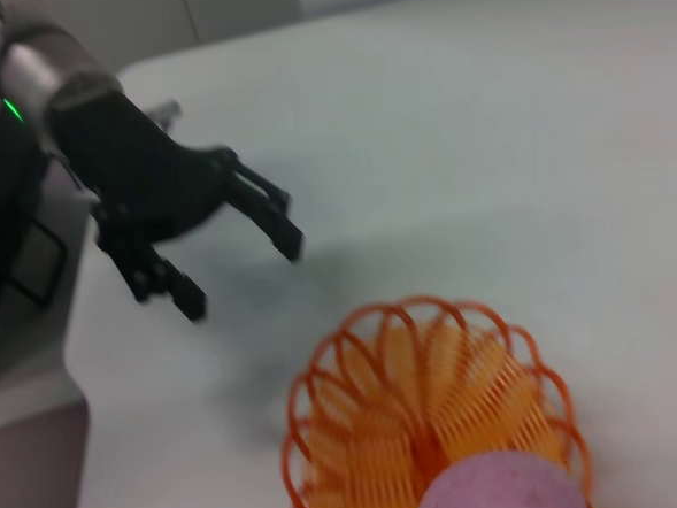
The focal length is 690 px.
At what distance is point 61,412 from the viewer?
0.69 meters

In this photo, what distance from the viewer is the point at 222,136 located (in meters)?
0.60

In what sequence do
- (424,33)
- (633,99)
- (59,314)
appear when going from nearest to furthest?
(633,99)
(424,33)
(59,314)

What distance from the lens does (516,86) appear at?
565mm

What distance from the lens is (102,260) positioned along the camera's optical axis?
0.51m

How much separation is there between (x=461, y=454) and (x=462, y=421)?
1.7 centimetres

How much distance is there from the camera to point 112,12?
3.695ft

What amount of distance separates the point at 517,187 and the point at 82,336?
0.30 m

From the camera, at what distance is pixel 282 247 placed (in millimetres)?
381

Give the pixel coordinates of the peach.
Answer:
[501,493]

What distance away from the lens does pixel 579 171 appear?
1.552 feet

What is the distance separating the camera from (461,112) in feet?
1.82

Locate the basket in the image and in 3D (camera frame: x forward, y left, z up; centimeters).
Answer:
(438,397), at (34.9, -5.0, -7.2)

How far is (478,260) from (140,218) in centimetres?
20.4

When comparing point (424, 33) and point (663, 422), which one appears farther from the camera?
point (424, 33)

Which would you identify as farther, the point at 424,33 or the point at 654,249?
the point at 424,33

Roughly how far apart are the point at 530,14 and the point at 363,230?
31.5 cm

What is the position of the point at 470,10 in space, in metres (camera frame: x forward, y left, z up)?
(0.680, -0.128, 0.236)

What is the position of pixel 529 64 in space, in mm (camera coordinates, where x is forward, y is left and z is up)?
(586, -160, 159)
